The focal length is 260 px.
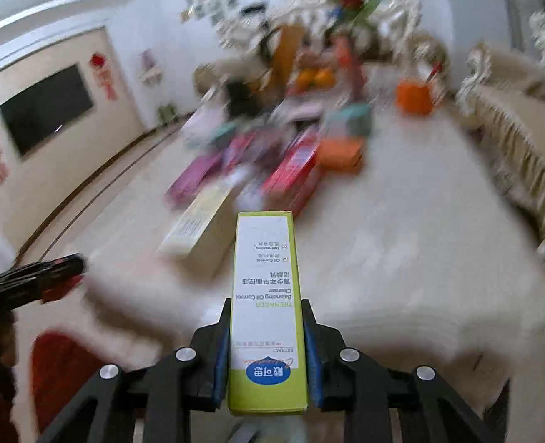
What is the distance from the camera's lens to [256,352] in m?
0.086

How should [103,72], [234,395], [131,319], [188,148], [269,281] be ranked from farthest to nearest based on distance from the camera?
1. [103,72]
2. [188,148]
3. [131,319]
4. [269,281]
5. [234,395]

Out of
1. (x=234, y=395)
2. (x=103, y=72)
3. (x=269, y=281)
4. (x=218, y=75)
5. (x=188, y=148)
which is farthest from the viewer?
(x=103, y=72)

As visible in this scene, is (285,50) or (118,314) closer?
(118,314)

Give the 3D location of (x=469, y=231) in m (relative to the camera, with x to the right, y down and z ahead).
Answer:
(0.209, 0.005, 0.213)

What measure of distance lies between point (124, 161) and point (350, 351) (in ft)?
11.448

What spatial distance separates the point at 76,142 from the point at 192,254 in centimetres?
330.1

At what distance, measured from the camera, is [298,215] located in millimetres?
297

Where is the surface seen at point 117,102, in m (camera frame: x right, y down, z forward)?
(-2.105, -1.693, 2.780)

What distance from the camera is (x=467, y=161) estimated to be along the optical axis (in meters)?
0.312

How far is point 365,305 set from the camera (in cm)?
18.8

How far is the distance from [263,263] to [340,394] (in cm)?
6.7

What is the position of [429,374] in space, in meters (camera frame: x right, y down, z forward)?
(0.050, 0.047, 0.059)

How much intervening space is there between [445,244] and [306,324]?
0.196 m

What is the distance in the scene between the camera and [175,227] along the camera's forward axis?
0.834 ft

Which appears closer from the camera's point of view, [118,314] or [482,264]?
[482,264]

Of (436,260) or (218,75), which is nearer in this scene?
(436,260)

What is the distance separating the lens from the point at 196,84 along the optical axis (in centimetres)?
160.0

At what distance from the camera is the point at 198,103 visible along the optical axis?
324.5 centimetres

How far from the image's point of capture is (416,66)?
3.520ft

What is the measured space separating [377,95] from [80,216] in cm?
247.7

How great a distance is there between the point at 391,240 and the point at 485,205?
14.9 centimetres

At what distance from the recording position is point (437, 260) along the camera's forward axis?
7.86 inches
